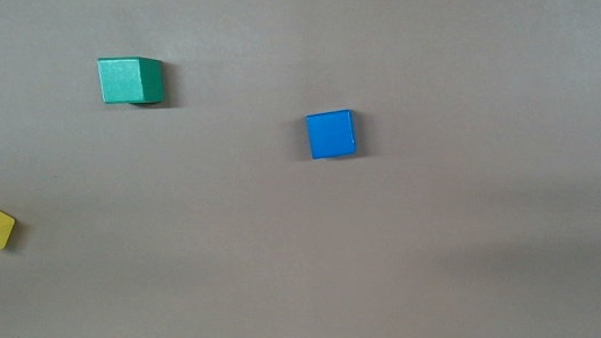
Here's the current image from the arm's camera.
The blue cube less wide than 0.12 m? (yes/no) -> yes
